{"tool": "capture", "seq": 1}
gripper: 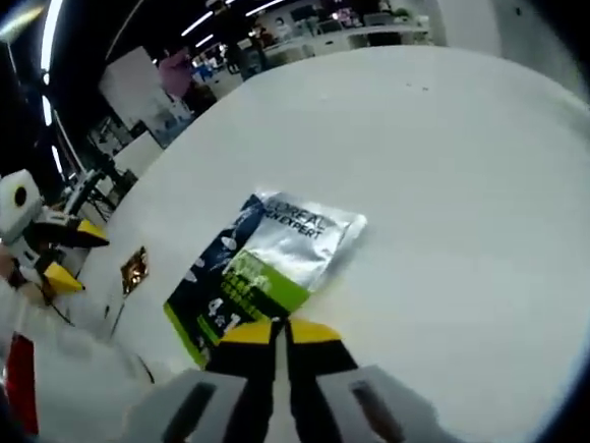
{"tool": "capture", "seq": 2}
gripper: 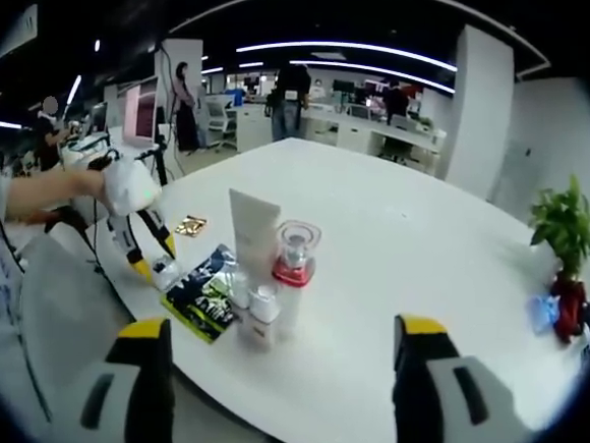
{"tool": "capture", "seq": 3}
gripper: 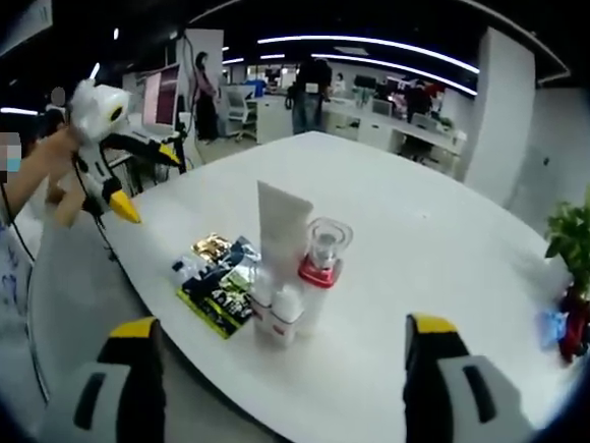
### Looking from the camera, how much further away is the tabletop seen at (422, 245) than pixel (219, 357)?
around 0.209 m

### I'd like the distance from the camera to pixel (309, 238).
around 0.182 m

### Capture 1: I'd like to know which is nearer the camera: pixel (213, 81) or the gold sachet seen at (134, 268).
the gold sachet seen at (134, 268)

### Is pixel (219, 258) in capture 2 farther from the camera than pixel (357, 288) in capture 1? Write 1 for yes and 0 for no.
1

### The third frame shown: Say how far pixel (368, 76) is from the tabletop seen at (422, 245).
around 5.338 m

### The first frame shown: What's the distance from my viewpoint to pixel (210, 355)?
around 0.115 m

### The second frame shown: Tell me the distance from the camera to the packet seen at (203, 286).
around 0.308 m

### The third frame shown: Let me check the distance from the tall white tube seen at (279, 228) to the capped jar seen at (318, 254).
around 0.044 m

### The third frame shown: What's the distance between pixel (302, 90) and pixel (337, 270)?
around 2.442 m

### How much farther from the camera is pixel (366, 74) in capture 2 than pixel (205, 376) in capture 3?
4.028 m

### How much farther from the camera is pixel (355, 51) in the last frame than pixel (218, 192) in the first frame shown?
3.729 m

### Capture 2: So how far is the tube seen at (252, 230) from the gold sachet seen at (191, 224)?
around 0.316 m

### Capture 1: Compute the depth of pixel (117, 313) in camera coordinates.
around 0.184 m

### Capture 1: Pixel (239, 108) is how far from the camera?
around 0.487 m

